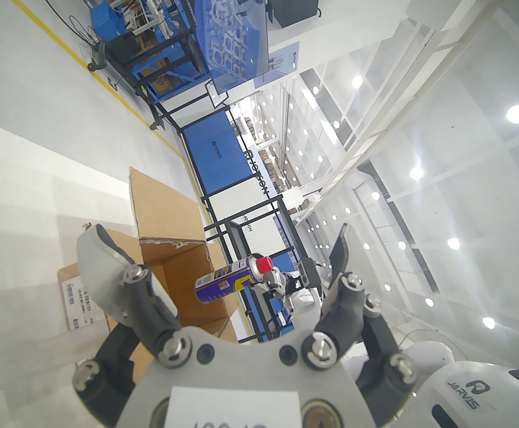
Is a finger opening of 3.5 inches too small for the can at (x=245, y=272)? Write 1 for yes and 0 for no.
0
Reply with right or left: which side of the box at (x=164, y=235) is the can at (x=245, y=272) on in the image?
Right
